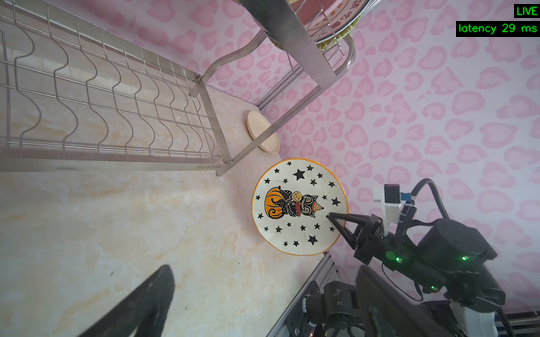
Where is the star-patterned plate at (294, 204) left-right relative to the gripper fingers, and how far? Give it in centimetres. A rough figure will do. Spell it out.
Right: eight centimetres
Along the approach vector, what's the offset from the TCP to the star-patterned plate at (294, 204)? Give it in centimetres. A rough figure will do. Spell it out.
Thirty-one centimetres
